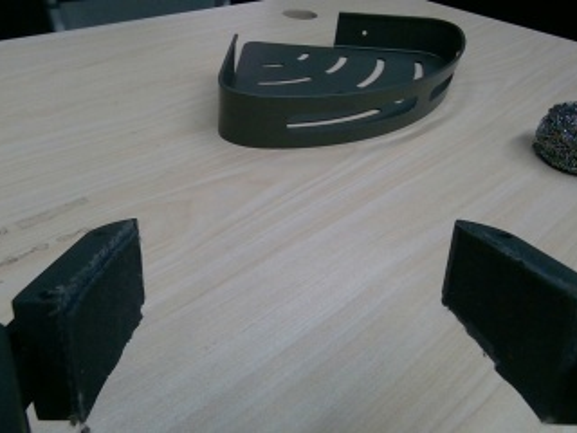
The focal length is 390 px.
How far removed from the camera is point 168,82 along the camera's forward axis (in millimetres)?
351

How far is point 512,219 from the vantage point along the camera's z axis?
25.1 cm

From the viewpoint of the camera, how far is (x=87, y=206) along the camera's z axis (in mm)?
222

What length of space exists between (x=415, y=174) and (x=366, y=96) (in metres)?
0.07

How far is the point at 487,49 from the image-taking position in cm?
48.7

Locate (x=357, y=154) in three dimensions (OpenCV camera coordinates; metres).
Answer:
(0.050, -0.045, 0.290)

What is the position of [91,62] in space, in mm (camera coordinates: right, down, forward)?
(-196, -153, 370)

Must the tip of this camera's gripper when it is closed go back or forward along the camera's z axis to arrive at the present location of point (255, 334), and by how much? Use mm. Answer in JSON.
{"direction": "forward", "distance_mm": 60}

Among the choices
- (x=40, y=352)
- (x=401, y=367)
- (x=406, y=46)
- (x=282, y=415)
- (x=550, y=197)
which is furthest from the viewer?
(x=406, y=46)

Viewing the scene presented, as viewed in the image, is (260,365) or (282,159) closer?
(260,365)

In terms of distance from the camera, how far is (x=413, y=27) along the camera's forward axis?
0.43m

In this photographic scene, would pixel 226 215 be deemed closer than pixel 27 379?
No

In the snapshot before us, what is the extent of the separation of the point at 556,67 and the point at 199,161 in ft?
1.41

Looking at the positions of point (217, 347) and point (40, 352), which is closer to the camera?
point (40, 352)

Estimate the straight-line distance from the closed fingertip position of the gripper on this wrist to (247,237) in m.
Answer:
0.11

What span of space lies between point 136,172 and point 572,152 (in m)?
0.30

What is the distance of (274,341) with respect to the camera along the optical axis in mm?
172

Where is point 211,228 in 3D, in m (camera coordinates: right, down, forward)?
(-0.044, 0.007, 0.219)

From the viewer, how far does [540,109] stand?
0.38 meters

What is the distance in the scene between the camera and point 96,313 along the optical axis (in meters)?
0.07

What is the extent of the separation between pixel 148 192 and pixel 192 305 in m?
0.09

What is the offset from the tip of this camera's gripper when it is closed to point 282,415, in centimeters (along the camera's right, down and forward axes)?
(-0.4, 7.0, 3.6)

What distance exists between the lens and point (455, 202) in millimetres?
258

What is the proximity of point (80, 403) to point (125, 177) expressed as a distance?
200 millimetres

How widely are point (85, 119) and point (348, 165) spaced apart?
8.01 inches

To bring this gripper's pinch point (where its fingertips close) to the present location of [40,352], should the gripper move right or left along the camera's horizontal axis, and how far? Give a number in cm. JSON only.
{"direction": "left", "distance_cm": 4.3}

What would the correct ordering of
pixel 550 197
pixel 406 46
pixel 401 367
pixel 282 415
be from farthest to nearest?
1. pixel 406 46
2. pixel 550 197
3. pixel 401 367
4. pixel 282 415
